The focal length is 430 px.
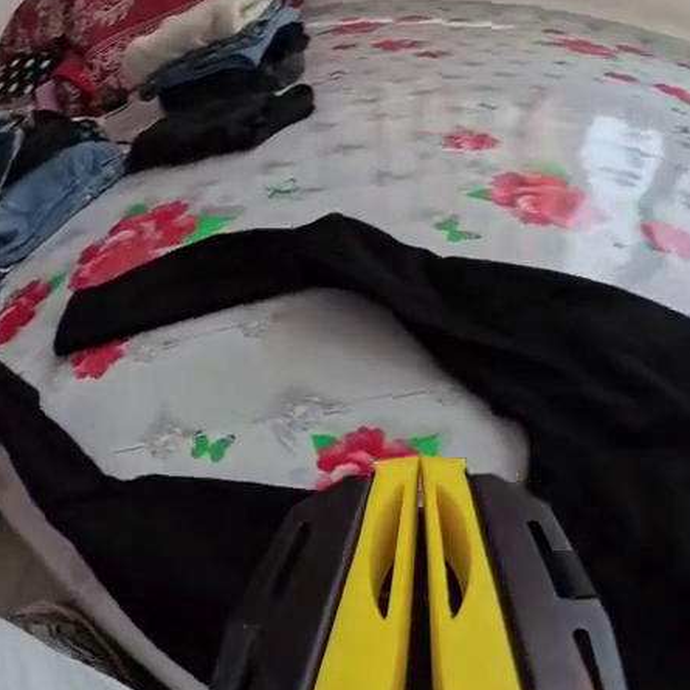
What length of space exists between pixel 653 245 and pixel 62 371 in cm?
66.2

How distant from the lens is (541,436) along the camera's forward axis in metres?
0.281

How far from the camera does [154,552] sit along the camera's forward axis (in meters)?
0.267

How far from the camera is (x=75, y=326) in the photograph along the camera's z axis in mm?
456

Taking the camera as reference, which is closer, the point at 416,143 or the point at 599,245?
the point at 599,245

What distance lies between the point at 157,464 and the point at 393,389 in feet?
0.652

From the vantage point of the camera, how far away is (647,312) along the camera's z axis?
34.6 centimetres

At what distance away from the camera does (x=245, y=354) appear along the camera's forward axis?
0.388m

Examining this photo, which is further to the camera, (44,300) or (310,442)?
(44,300)

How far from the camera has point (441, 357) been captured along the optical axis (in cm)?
34.6

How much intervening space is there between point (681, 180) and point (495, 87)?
41.2 centimetres

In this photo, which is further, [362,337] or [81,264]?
[81,264]

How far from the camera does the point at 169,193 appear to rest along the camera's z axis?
2.182 ft

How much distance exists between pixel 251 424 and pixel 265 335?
0.092 metres

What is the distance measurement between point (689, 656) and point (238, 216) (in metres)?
0.624

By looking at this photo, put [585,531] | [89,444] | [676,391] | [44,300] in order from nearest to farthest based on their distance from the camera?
[585,531] < [676,391] < [89,444] < [44,300]

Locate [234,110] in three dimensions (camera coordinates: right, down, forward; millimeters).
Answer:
(-195, -418, 730)

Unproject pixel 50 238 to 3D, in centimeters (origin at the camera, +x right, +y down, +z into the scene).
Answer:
(-52.4, -22.2, 70.3)

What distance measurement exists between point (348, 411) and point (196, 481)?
0.126 metres

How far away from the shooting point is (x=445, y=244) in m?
0.446

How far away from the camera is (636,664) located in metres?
0.166

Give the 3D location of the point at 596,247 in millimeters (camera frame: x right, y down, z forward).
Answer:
(259, -118, 421)

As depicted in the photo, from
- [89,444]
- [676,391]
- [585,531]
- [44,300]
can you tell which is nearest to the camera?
[585,531]
